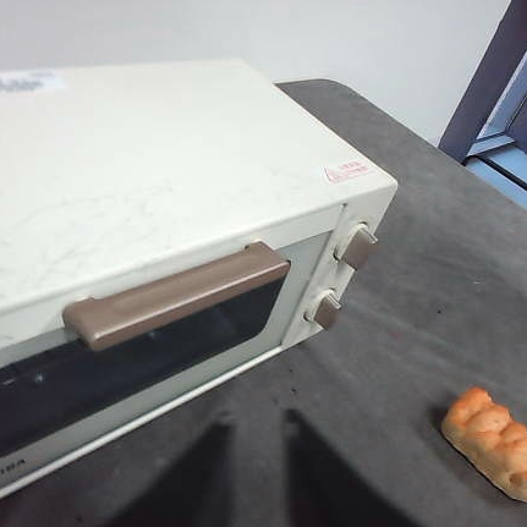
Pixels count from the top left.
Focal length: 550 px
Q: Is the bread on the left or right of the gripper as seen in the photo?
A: right
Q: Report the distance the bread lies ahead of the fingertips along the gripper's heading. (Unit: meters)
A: 0.307 m
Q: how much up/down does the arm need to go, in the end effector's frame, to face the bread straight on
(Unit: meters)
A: down by 0.224 m
